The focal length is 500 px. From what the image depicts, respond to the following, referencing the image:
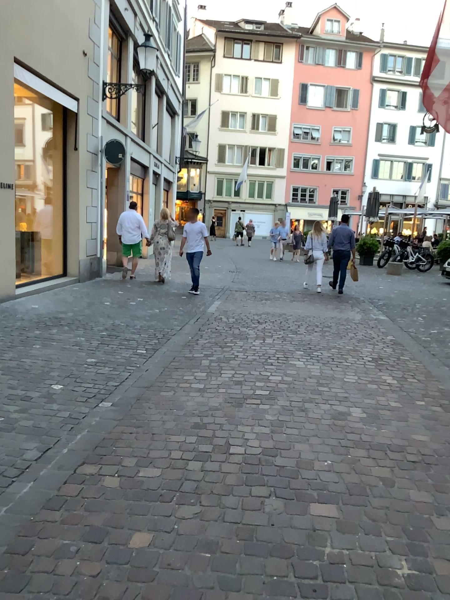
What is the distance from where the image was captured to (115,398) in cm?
380

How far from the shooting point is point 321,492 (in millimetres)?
2500

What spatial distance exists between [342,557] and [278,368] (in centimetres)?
267

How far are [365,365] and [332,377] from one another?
0.59 metres

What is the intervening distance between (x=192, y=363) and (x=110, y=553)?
2.77m

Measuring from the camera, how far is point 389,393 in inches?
162

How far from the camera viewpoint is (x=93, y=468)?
269cm

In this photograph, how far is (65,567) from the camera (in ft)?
6.23

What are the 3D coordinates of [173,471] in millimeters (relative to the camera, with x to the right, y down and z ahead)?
(-271, 950, 2670)

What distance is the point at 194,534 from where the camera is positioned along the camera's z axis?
213 cm

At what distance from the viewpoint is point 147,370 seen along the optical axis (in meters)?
4.50

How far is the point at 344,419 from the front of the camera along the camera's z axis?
3.49 metres

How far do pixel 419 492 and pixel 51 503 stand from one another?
1813 millimetres

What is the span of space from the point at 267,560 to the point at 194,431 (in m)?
1.30

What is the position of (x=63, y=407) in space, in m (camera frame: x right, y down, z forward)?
(-1.14, 0.81, 3.54)

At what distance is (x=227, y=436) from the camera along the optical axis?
3.14 meters

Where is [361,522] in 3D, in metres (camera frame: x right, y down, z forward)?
(0.62, 1.03, 2.25)
